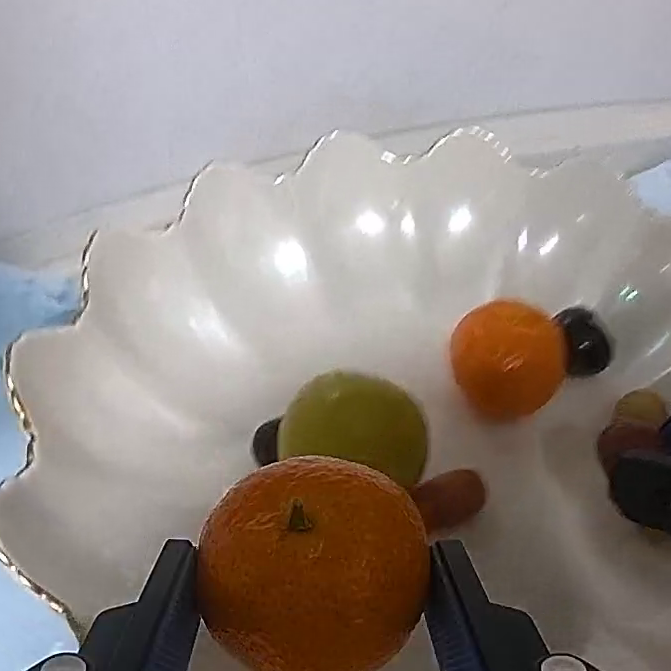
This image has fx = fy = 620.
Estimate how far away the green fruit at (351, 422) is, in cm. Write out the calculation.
Real span ≈ 4.4 cm
Edges: (287, 407), (427, 441)
Span in pixels = sqrt((427 - 287)^2 + (441 - 407)^2) = 144 px
Depth = focal length * real span / span in pixels = 620 * 4.4 / 144 = 18.9 cm
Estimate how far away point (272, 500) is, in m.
0.109
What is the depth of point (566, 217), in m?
0.255
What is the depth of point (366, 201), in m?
0.271
